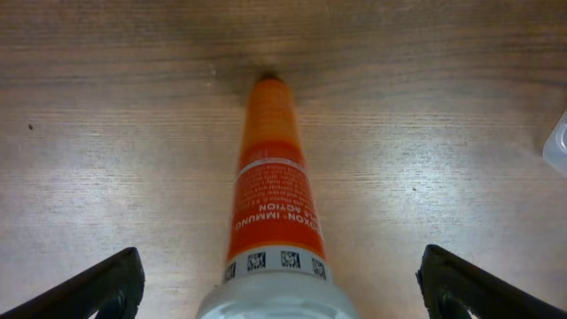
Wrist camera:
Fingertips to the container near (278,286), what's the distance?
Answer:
3.7 centimeters
